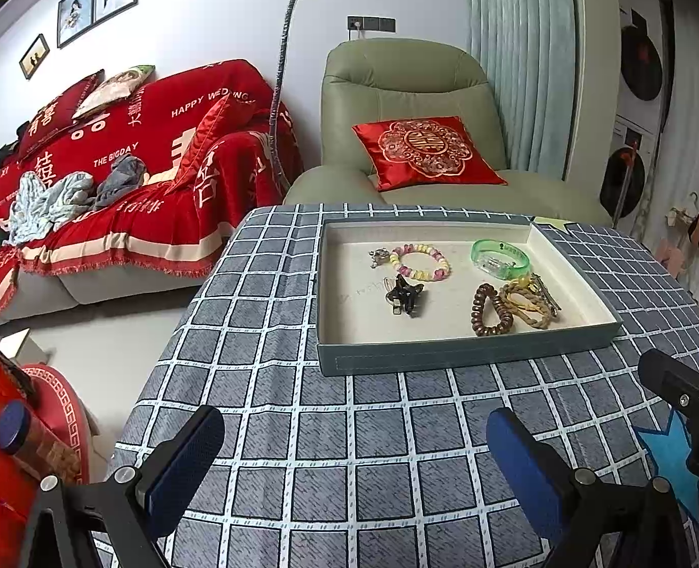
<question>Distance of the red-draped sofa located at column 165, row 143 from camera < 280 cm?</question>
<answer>Yes.</answer>
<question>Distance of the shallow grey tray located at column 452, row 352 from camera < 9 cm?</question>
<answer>No.</answer>
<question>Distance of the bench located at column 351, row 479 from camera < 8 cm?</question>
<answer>No.</answer>
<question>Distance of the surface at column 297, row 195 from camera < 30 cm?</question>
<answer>No.</answer>
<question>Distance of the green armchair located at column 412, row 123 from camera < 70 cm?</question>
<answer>No.</answer>
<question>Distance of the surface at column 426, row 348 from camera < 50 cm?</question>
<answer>Yes.</answer>
